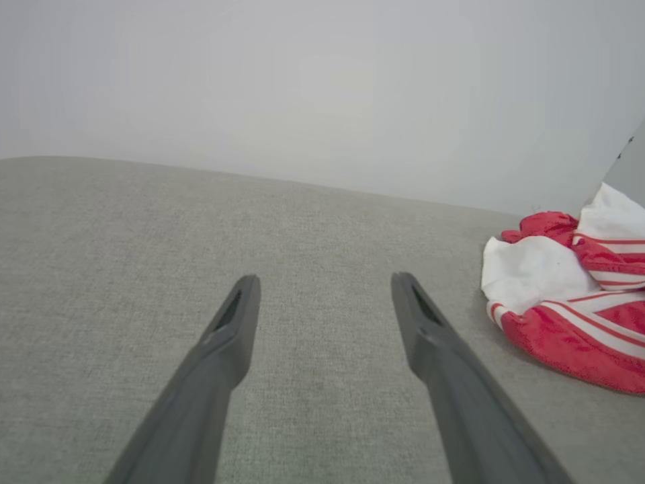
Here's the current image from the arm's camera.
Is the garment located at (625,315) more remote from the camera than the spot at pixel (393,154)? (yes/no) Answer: No
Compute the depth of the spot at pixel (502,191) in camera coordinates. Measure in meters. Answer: 0.657
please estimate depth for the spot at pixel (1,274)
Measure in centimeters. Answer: 22.4
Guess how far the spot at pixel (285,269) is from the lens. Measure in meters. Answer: 0.266
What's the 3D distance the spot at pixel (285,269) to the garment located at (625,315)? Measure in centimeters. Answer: 25.3
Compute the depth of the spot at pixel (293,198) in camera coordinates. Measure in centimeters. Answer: 37.0
